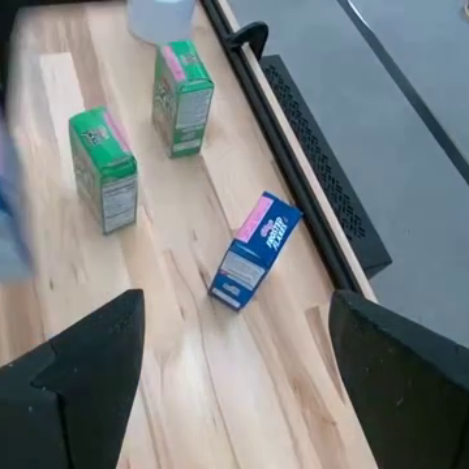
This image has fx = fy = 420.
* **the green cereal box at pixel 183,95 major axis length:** 14 centimetres
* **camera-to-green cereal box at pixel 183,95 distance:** 45 centimetres
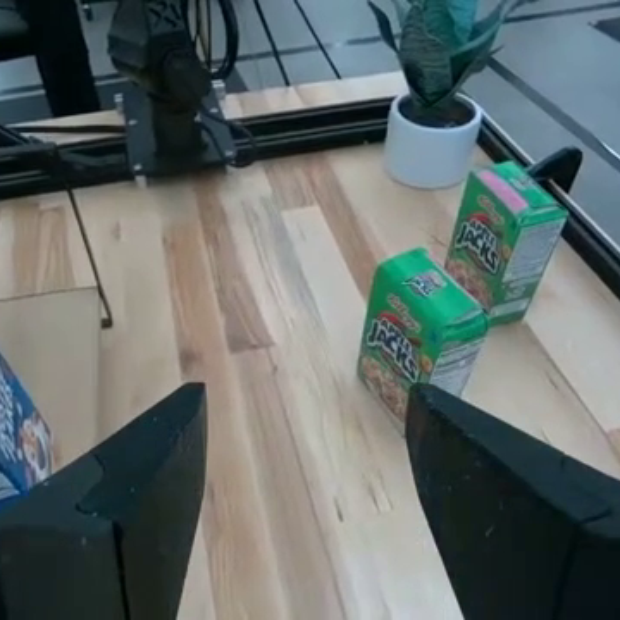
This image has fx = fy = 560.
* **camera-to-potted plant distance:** 54 centimetres
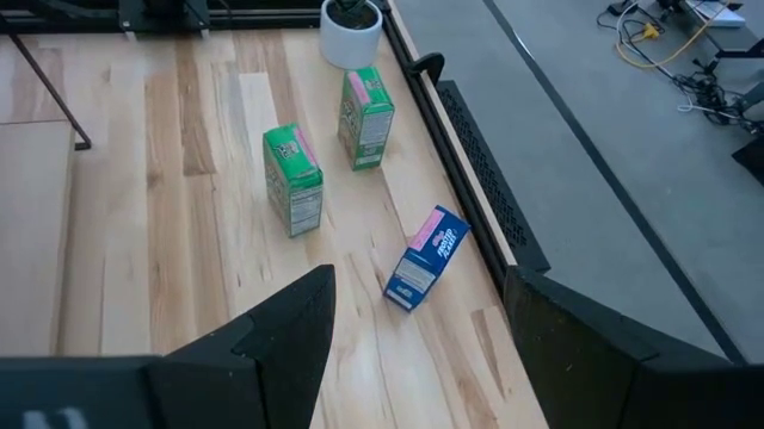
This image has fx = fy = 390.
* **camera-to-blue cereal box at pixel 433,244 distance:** 38 centimetres
